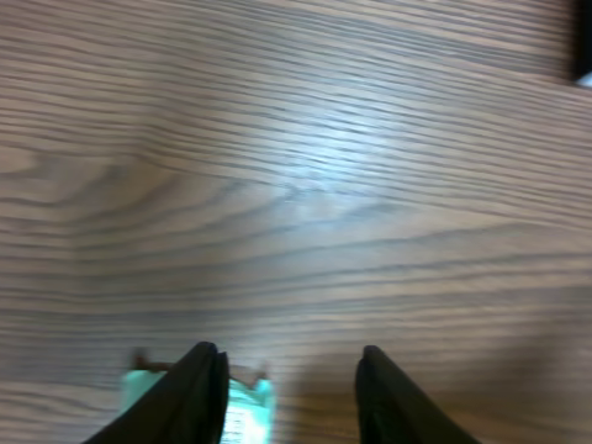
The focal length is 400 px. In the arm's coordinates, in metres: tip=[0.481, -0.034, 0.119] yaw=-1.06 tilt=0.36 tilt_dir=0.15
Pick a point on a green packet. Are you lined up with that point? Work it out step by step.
Green packet: pixel (250, 400)
Going straight down, the gripper lands at: (254, 257)
Offset right in the image ~ -0.002 m
Offset up in the image ~ -0.076 m
Image right, in the arm's axes = (cos(yaw), sin(yaw)) = (cos(-1.06), sin(-1.06)) = (0.489, -0.872)
Image up, in the arm's axes = (-sin(yaw), cos(yaw)) = (0.872, 0.489)
Move = offset right * image right + offset up * image up = -0.002 * (0.489, -0.872) + (-0.076) * (0.872, 0.489) = (-0.067, -0.035) m
New position = tip + move = (0.481, -0.034) + (-0.067, -0.035) = (0.414, -0.069) m
Distance to move = sqrt((-0.067)**2 + (-0.035)**2) = 0.076 m
Lined up (within 0.02 m)? 0.076 >= 0.02, so no
